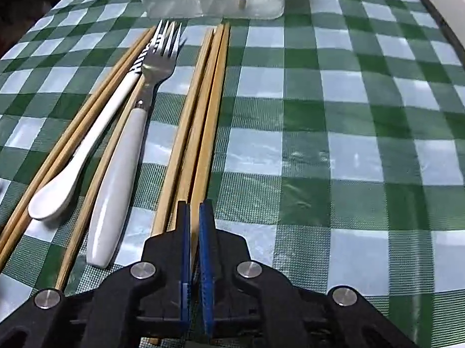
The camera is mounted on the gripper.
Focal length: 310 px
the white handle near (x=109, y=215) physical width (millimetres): 17
